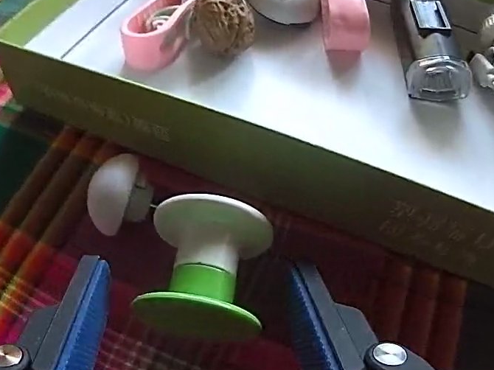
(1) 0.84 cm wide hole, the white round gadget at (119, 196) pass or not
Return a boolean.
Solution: false
